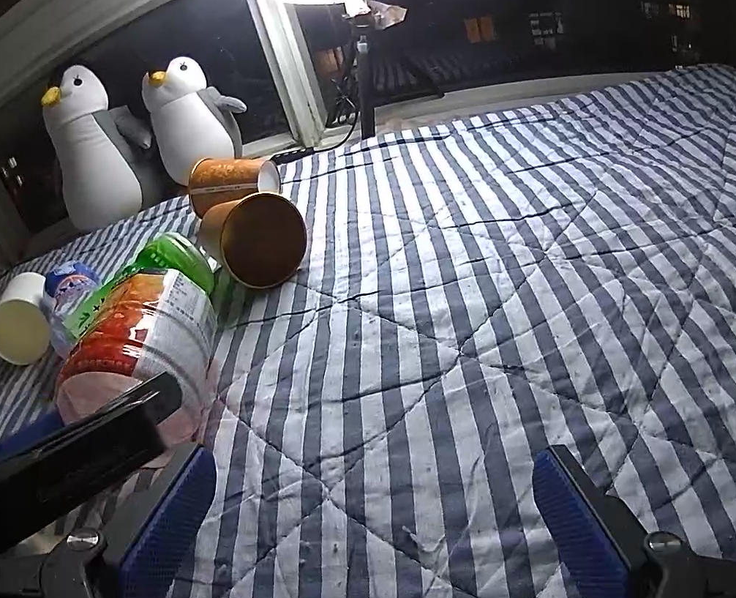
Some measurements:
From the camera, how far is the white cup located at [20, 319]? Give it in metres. 0.357 metres.
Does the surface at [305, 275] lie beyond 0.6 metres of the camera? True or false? False.
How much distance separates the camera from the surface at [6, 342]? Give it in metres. 0.354 metres.
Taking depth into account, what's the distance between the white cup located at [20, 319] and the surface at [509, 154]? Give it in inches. 21.1 inches.
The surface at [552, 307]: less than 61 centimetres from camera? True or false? True.
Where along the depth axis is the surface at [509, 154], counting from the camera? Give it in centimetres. 44.4 centimetres.
